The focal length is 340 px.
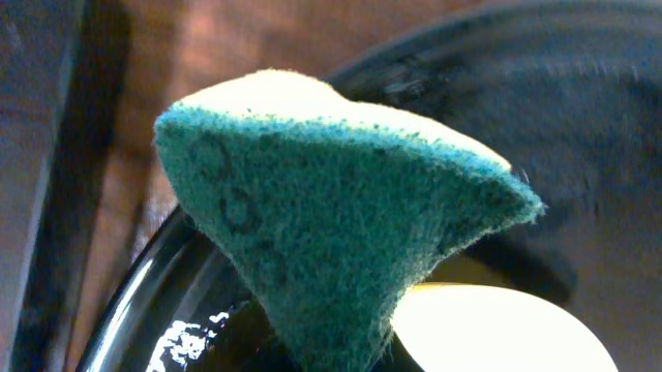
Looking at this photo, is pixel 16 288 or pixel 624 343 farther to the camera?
pixel 624 343

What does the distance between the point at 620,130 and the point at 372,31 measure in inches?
4.29

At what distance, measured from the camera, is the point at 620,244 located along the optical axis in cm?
14.4

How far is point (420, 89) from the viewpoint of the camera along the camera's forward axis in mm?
109

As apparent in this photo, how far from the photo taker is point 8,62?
91 mm

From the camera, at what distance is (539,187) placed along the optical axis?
0.131 meters

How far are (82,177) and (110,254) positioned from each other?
25 millimetres

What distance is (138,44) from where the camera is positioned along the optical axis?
98 mm

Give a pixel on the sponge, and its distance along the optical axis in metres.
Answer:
(341,238), 0.057 metres

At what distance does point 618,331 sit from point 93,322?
8.35 inches

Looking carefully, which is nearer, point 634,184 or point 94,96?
point 94,96

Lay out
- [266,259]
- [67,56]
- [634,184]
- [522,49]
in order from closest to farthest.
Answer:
[266,259] < [67,56] < [522,49] < [634,184]

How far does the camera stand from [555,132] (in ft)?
0.420

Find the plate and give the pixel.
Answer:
[486, 331]

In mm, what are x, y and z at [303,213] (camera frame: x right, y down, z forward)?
(-5, 4, 56)

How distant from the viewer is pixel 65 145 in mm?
96

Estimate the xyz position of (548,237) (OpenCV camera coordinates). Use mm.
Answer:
(87, 21, 135)

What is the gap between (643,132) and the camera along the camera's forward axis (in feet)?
0.449
